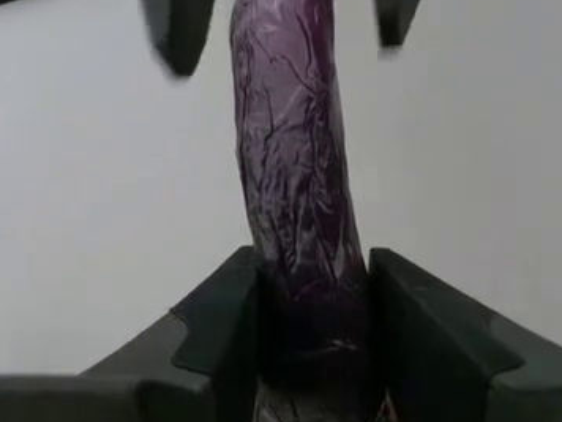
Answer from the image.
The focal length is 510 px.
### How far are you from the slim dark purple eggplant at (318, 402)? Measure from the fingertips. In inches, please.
1.1

